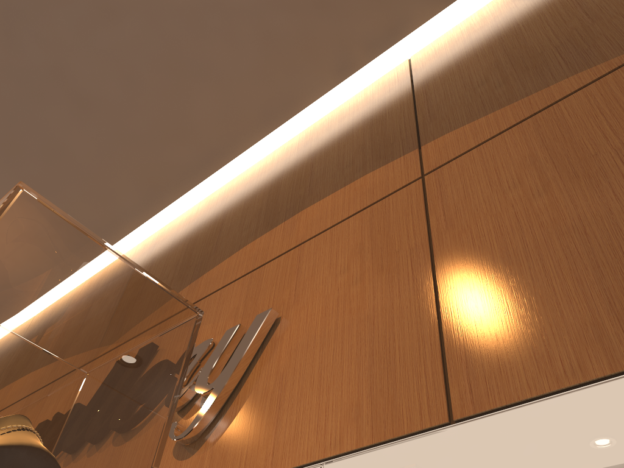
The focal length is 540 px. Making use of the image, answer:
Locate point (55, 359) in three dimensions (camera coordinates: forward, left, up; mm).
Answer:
(780, 371, -181)

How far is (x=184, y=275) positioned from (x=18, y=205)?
4.60 feet

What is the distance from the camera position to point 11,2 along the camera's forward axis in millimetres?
2012

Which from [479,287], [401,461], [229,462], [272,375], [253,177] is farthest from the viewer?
[253,177]

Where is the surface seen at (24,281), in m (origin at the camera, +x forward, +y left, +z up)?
(0.79, 0.42, -0.07)

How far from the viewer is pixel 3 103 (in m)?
2.32

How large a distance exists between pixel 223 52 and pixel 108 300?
143 cm

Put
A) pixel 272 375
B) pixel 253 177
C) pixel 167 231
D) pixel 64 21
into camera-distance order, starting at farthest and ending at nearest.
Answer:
pixel 167 231, pixel 253 177, pixel 64 21, pixel 272 375

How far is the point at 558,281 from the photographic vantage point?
1.02m

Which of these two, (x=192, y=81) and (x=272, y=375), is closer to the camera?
(x=272, y=375)

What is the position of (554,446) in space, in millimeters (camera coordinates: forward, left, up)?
(841, -378, -332)

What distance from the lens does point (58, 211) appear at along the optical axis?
90 centimetres

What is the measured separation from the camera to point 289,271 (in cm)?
169

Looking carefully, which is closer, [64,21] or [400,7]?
[400,7]

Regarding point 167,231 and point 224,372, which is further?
point 167,231

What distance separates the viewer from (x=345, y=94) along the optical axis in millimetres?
2210

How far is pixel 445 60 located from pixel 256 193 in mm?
903

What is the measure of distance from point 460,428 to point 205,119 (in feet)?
5.65

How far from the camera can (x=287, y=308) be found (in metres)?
1.57

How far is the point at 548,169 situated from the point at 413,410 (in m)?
0.62

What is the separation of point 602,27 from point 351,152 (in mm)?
836

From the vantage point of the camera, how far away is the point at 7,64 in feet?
7.18

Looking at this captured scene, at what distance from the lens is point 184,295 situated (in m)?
2.10
